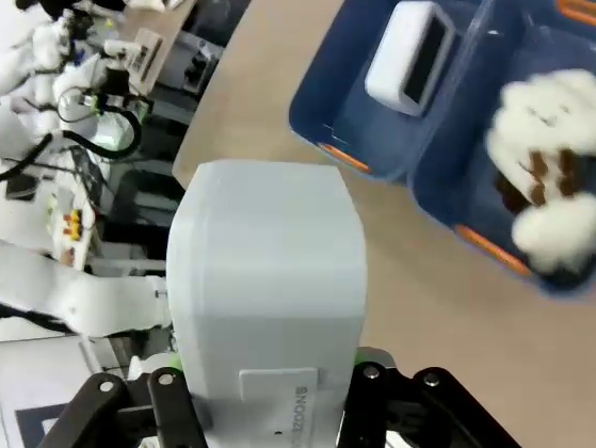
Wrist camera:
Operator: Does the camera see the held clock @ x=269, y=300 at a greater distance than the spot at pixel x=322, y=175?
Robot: No.
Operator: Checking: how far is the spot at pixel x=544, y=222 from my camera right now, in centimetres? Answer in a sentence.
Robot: The estimated depth of the spot at pixel x=544, y=222 from the camera is 29.1 cm.
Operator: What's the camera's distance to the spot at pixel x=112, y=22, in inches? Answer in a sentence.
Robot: The distance from the camera to the spot at pixel x=112, y=22 is 85.9 in.
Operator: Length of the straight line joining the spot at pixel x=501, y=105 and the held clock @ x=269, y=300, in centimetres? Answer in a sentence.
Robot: Taking depth into account, the spot at pixel x=501, y=105 and the held clock @ x=269, y=300 are 41.2 cm apart.
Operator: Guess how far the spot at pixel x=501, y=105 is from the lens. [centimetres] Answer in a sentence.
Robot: The range from the camera to the spot at pixel x=501, y=105 is 38.4 cm.
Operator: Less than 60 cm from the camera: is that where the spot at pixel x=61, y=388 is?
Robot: No.
